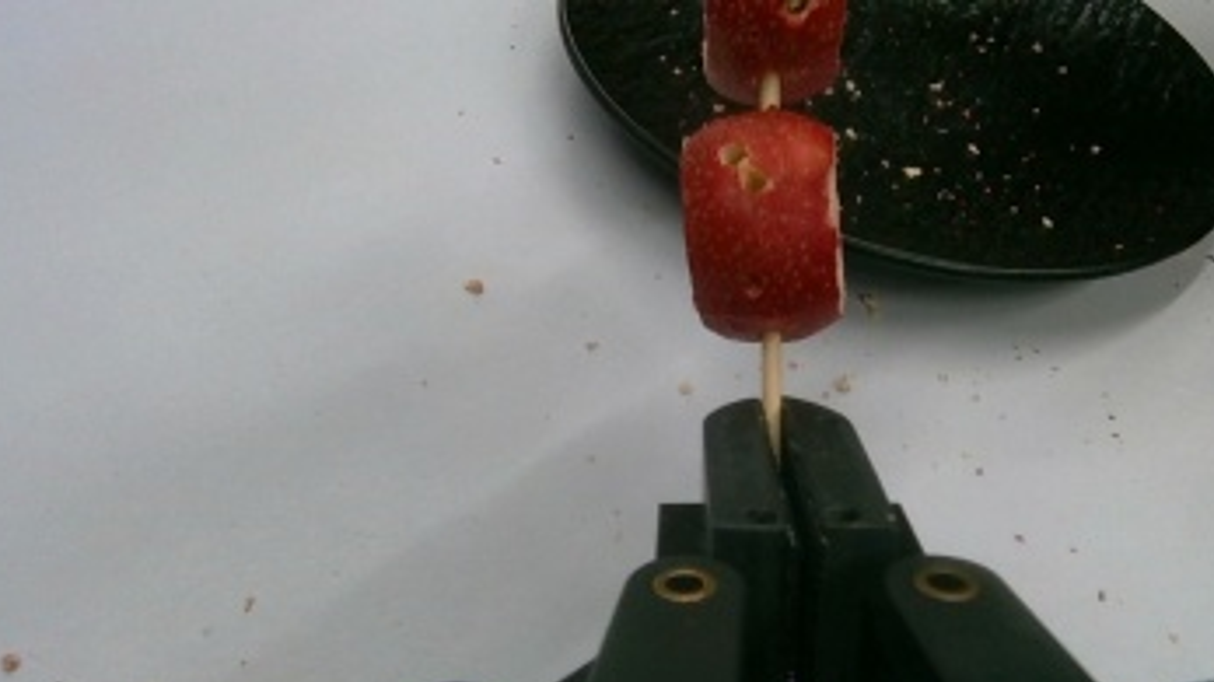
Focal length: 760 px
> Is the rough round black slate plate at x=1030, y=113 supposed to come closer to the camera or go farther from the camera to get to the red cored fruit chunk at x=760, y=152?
closer
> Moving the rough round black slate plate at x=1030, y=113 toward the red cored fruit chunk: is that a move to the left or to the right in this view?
left
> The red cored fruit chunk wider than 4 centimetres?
nope
